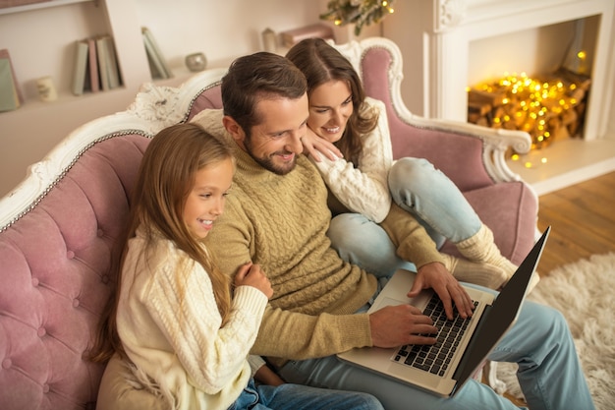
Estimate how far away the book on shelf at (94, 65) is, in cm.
237.9
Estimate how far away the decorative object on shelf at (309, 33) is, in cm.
282.2
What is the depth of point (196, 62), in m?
2.574
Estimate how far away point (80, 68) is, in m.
2.359
